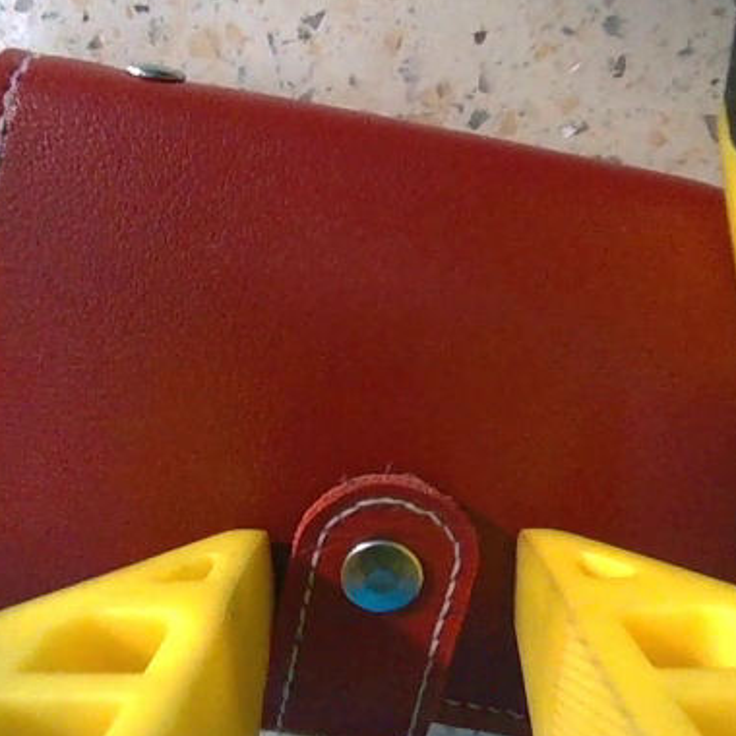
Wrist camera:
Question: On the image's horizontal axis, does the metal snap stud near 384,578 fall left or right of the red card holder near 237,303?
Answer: right

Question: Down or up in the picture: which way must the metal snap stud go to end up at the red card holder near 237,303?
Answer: up

